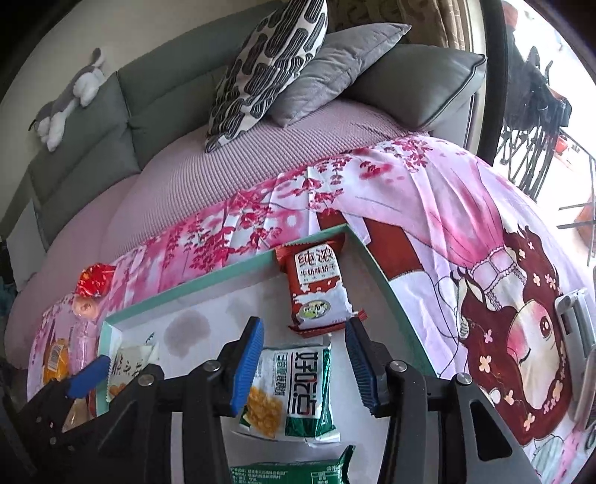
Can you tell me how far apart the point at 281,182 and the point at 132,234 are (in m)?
0.293

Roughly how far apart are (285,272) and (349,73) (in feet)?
1.471

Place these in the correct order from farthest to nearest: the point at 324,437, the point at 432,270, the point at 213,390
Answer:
1. the point at 432,270
2. the point at 324,437
3. the point at 213,390

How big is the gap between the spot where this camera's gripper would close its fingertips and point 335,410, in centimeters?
6.6

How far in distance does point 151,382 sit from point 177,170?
1.518ft

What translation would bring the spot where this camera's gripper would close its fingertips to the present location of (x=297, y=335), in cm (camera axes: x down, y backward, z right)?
(1.9, -4.0, -0.5)

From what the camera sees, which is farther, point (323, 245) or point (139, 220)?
point (139, 220)

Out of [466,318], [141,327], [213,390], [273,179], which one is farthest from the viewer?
[273,179]

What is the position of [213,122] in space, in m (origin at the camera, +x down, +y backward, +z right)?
(-0.295, -0.390, -0.187)

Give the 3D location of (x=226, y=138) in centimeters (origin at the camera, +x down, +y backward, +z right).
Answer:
(-24.6, -38.9, -15.1)

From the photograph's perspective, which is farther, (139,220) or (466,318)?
(139,220)

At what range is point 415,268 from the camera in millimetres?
183

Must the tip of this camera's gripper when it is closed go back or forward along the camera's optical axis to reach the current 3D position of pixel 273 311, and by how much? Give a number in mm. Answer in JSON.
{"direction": "forward", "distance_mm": 57}

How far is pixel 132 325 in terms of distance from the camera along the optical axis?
0.656 ft

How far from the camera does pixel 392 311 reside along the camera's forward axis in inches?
5.86

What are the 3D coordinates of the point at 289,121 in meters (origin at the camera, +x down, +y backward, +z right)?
(-0.272, -0.383, -0.025)

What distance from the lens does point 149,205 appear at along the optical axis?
0.365 metres

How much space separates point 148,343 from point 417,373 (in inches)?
9.43

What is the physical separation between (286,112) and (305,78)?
0.284 ft

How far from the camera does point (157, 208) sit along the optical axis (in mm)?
352

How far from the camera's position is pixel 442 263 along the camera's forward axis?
17.8 cm

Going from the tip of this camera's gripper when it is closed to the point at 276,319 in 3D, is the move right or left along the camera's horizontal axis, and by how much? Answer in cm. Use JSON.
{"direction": "left", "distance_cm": 2.2}

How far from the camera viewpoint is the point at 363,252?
0.577 feet

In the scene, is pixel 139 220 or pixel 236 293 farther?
pixel 139 220

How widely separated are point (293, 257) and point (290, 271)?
13 millimetres

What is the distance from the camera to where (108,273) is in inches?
10.33

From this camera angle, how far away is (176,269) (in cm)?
24.5
